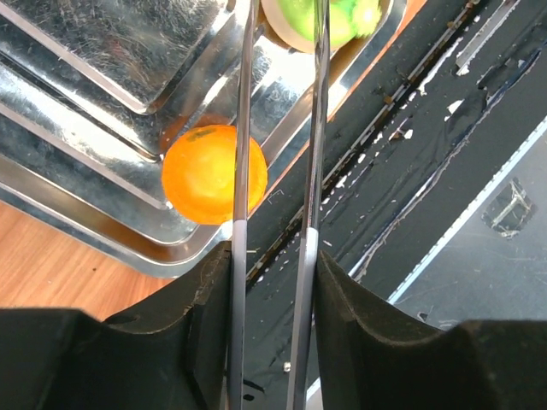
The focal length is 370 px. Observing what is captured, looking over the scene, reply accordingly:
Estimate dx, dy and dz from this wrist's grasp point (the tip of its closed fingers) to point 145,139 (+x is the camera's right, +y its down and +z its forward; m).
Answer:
(-0.078, -0.060, 0.076)

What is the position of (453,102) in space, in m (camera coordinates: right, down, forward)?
(0.140, -0.079, 0.284)

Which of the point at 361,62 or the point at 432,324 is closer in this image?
the point at 361,62

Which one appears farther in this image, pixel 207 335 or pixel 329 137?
pixel 329 137

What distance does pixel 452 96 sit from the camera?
28.2 cm

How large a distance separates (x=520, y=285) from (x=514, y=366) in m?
0.434

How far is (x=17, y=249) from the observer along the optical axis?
226 mm

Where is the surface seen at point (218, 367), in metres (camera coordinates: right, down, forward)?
(-0.015, 0.045, 0.100)

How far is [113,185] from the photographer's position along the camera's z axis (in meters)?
0.229

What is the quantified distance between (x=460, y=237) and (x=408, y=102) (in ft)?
0.458

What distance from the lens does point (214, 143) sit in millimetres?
205

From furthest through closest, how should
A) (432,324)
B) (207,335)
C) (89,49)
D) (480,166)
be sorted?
1. (432,324)
2. (480,166)
3. (89,49)
4. (207,335)

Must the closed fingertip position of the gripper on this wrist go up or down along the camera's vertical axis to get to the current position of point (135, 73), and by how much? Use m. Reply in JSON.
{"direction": "up", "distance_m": 0.095}

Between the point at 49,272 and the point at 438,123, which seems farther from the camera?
the point at 438,123

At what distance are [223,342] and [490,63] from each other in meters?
0.292

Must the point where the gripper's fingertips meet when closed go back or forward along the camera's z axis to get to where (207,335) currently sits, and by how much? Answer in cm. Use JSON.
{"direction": "back", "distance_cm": 6.7}

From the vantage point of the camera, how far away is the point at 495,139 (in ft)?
1.001

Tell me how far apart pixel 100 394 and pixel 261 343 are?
0.934 feet

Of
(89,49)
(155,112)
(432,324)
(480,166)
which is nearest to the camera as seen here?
(89,49)

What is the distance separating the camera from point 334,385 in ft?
0.268

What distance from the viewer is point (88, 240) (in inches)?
9.01

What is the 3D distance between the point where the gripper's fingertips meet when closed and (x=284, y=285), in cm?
15.4

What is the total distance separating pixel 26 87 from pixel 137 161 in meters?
0.068

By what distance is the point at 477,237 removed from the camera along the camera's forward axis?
340mm

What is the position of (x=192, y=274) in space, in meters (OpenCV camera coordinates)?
(-0.023, 0.020, 0.107)

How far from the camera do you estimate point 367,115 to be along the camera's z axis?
27.9 cm

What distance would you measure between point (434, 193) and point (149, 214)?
22.5cm
